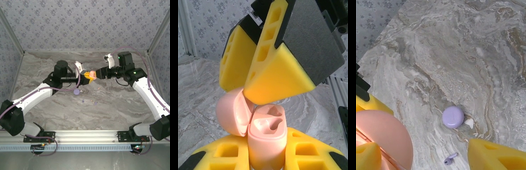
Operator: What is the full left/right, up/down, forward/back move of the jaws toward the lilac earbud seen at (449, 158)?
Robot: 6 centimeters right, 23 centimeters down, 18 centimeters forward
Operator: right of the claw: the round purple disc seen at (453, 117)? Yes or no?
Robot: yes
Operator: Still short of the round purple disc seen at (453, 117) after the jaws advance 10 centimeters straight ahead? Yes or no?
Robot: yes
